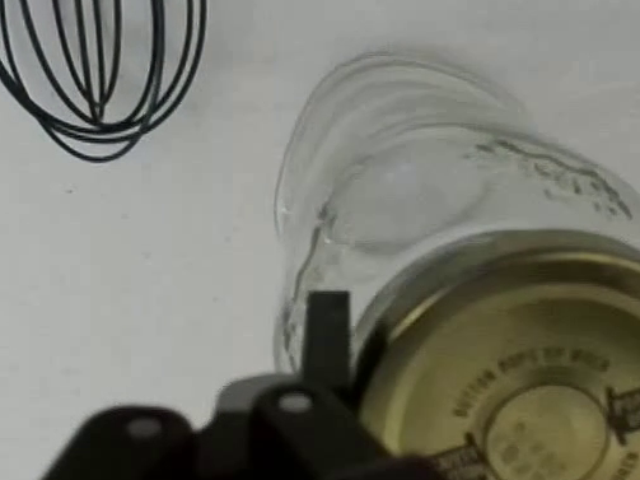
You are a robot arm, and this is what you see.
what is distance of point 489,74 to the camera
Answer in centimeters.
Its depth is about 32.0 centimeters.
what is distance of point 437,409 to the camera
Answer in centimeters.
About 15.5 centimeters from the camera.
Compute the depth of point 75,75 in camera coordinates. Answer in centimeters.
30.8 centimeters from the camera.
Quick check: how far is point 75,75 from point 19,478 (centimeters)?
Around 16.3 centimeters.
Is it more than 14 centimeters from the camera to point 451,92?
Yes
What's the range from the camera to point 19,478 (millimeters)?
Somewhere near 371 millimeters.
